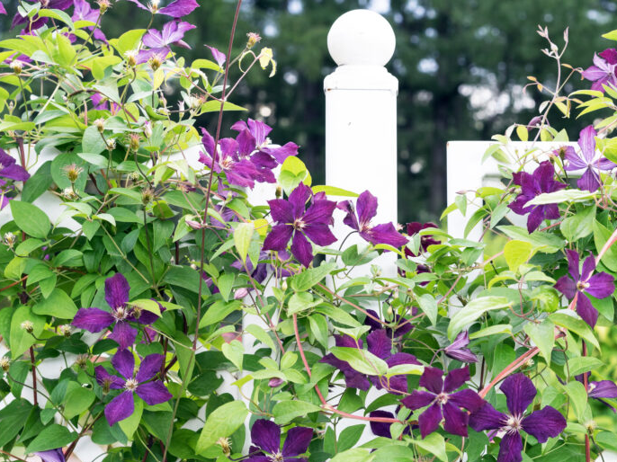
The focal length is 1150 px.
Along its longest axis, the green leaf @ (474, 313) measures 0.08 metres.
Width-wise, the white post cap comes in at 0.09 metres.
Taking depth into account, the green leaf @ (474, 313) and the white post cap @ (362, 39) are 0.45 metres apart.
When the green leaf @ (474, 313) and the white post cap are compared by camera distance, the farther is the white post cap.
